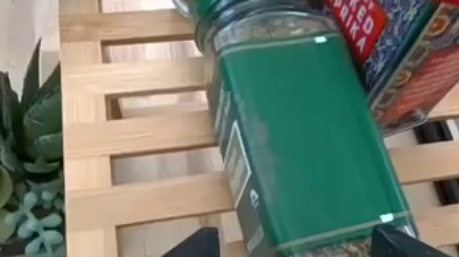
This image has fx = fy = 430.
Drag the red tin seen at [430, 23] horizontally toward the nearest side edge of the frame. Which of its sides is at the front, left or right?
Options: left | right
right
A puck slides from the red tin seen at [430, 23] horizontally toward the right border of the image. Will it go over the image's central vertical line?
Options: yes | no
no
